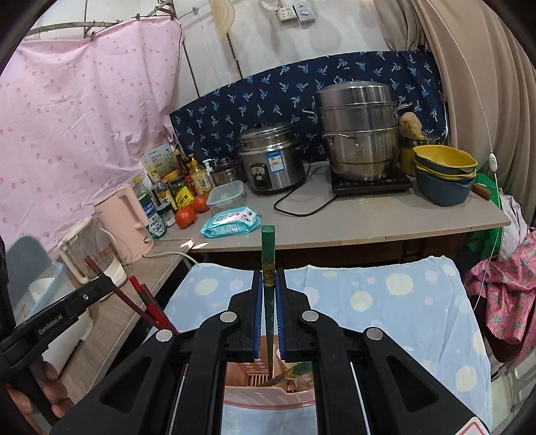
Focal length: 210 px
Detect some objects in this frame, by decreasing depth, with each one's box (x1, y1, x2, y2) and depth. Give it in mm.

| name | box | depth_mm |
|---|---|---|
| red tomato | [192, 194, 209, 213] | 839 |
| red tomato | [175, 206, 197, 229] | 765 |
| clear plastic container | [206, 180, 245, 215] | 756 |
| silver rice cooker | [239, 123, 305, 193] | 730 |
| blue wet wipes pack | [200, 206, 260, 238] | 633 |
| black induction cooker | [331, 167, 412, 196] | 577 |
| stainless steel steamer pot | [321, 126, 399, 181] | 558 |
| pink electric kettle | [94, 185, 154, 264] | 547 |
| stainless steel steamer pot | [302, 81, 411, 132] | 492 |
| pink plastic basket | [224, 336, 315, 410] | 160 |

